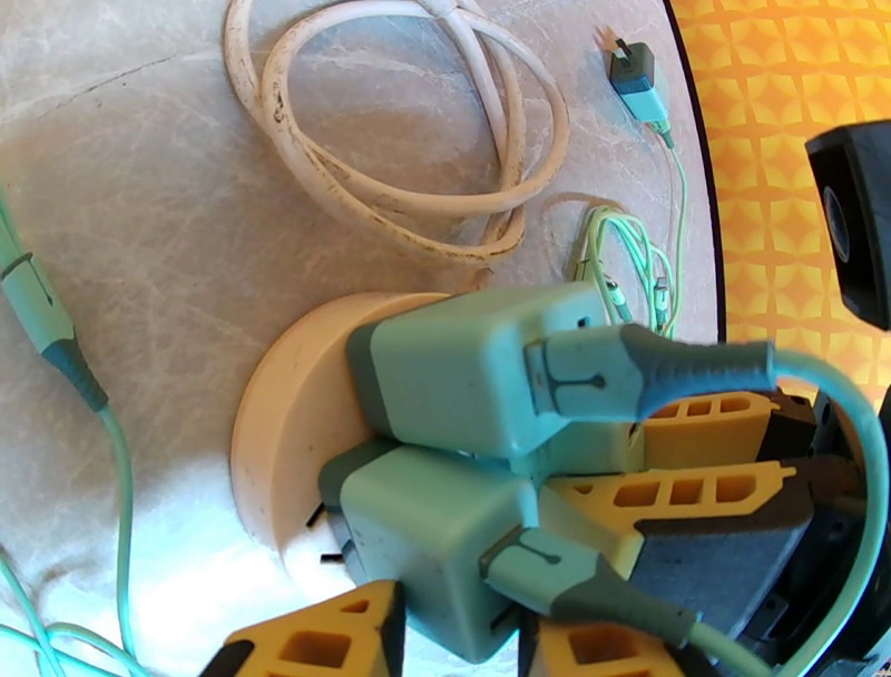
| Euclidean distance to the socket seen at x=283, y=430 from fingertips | 2 in. |
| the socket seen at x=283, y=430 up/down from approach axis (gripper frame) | 1 in up. |
